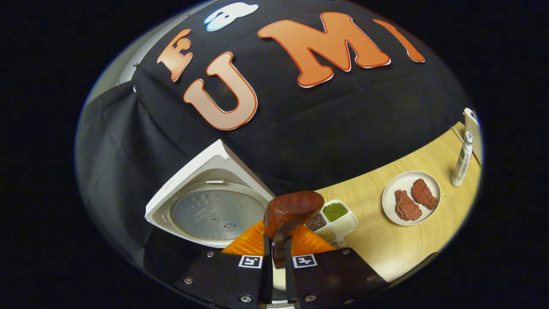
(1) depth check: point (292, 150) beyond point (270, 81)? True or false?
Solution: true
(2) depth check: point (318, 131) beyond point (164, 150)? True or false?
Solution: false
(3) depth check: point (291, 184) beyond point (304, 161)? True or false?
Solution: true
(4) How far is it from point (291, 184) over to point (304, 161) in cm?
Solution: about 15.4cm
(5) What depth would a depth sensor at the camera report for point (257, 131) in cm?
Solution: about 47.5cm
